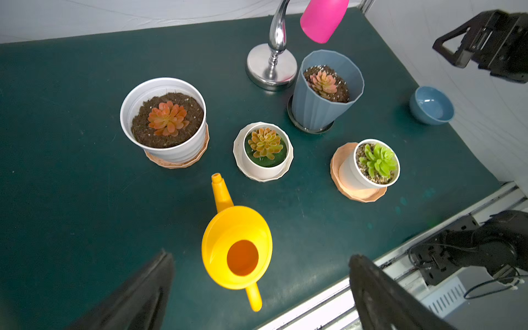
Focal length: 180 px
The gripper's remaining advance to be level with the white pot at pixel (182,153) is 0.22 m.
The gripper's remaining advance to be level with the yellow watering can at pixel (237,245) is 0.11 m.
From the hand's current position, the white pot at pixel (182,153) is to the left.
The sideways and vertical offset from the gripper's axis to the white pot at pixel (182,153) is 0.13 m to the left and 0.04 m down.
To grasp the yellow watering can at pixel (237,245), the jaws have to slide left.
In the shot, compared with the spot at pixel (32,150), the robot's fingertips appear lower.
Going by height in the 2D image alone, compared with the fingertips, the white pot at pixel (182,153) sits higher.
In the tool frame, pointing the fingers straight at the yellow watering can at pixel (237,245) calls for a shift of 0.03 m to the left and 0.12 m down.
